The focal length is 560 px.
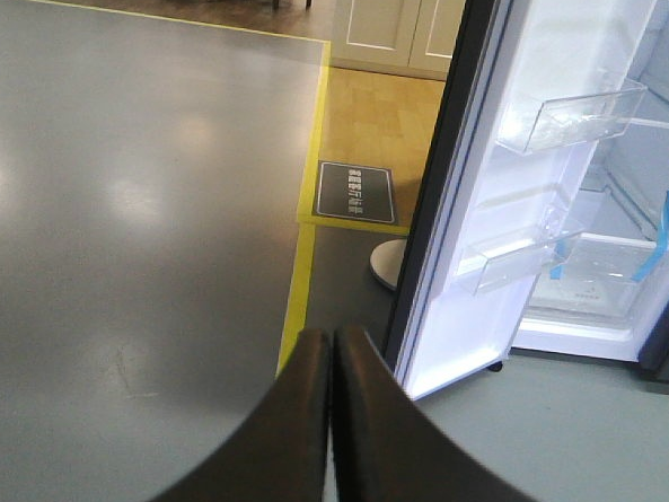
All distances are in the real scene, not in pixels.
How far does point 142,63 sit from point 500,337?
2.606 metres

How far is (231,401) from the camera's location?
1.242 metres

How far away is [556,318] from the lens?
146.5 cm

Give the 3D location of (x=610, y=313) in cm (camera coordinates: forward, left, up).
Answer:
(145.2, -70.9, -15.9)

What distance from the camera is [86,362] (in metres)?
1.285

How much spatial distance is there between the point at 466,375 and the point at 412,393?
0.527 ft

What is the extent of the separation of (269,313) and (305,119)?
1.429 meters

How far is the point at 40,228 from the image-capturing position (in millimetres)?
1691

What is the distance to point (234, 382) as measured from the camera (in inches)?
50.60

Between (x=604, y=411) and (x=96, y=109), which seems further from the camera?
(x=96, y=109)

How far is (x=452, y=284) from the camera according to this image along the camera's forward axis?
103.5cm

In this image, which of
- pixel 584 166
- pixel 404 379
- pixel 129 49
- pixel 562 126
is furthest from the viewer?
pixel 129 49

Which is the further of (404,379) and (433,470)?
(404,379)

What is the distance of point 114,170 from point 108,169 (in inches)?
0.90

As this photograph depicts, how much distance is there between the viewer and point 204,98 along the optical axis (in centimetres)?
274.5

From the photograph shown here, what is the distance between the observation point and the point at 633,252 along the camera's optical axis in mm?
1341

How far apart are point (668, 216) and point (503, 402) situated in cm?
59.1

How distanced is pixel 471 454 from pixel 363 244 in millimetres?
782

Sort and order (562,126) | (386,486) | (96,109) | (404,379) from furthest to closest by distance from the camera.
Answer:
(96,109), (404,379), (562,126), (386,486)

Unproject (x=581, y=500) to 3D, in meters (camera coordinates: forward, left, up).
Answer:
(1.145, -0.494, -0.498)

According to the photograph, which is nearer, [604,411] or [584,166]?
[584,166]

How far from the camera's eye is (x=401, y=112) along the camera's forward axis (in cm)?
290.1

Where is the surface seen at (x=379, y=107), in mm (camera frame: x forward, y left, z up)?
(2916, -238, 756)
